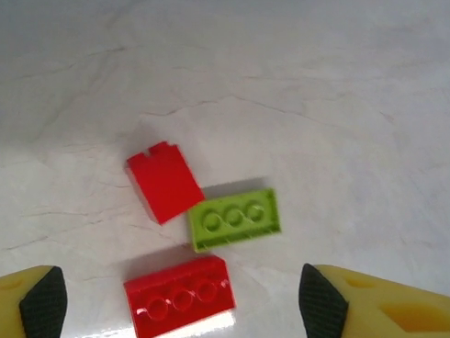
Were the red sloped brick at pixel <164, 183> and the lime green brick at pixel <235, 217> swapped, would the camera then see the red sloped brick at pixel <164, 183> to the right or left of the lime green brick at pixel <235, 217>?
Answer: Right.
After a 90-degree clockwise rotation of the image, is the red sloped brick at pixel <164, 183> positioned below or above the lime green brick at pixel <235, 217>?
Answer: Above.
